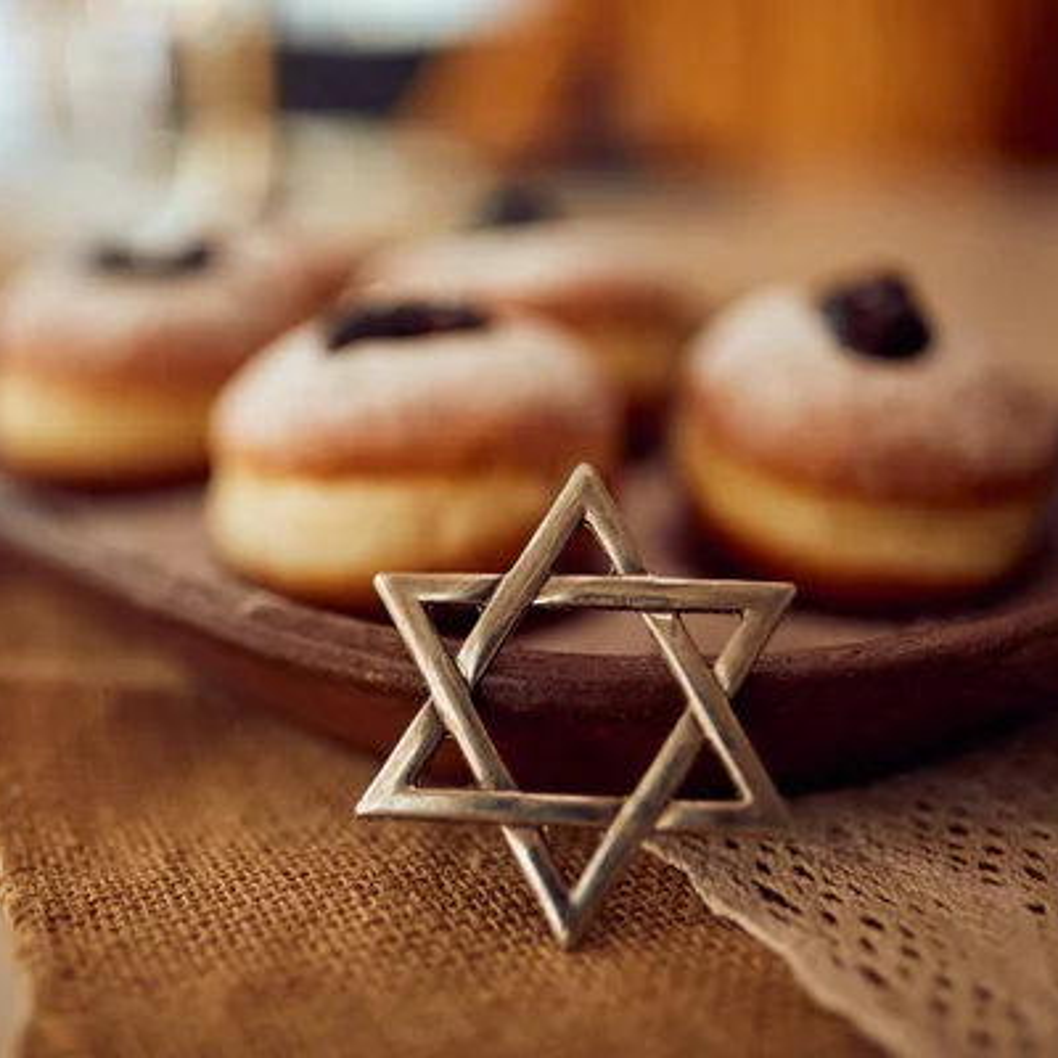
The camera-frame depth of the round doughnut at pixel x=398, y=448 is 0.397 m.
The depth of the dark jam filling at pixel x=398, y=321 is 0.415 m.
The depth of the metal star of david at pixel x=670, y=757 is 0.327 m.
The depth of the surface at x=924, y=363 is 0.413 m.
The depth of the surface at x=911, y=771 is 0.368 m.
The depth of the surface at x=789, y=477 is 0.410 m.
